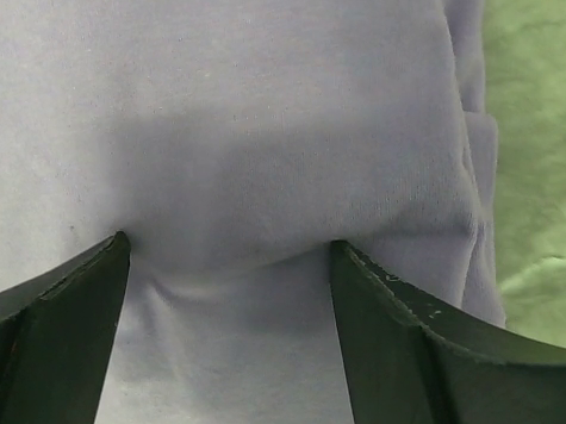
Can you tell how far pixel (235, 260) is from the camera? around 15.2 centimeters
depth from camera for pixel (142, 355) around 16.5 centimeters
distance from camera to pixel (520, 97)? around 14.1 centimeters
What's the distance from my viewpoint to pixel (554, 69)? around 13.8 centimeters
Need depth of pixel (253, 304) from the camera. around 15.7 centimeters
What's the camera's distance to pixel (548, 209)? around 14.9 centimeters
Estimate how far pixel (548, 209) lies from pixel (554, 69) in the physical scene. around 4.2 centimeters
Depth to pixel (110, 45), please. around 14.1 centimeters
